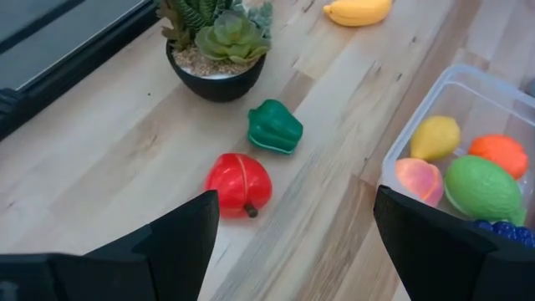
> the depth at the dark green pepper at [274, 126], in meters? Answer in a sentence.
Along the camera's viewing axis, the dark green pepper at [274, 126] is 0.260m out.
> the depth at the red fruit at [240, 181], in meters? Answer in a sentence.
Along the camera's viewing axis, the red fruit at [240, 181] is 0.223m out.
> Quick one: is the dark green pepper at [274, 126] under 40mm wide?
no
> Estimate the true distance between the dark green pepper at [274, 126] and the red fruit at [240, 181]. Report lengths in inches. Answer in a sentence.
The straight-line distance between the dark green pepper at [274, 126] and the red fruit at [240, 181] is 2.7in.
